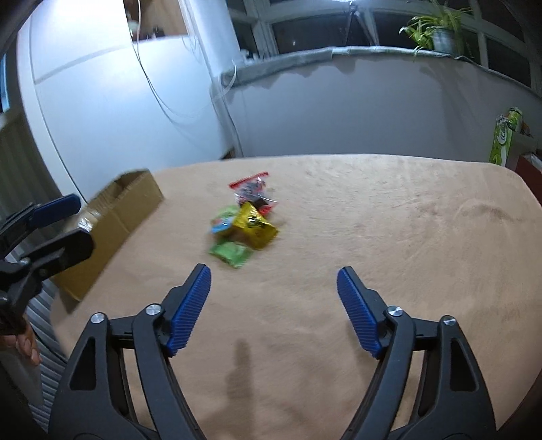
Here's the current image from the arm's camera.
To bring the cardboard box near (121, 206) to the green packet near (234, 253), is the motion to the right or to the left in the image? Right.
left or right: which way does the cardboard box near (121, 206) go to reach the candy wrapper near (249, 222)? Right.
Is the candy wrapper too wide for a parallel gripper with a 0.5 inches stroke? Yes.
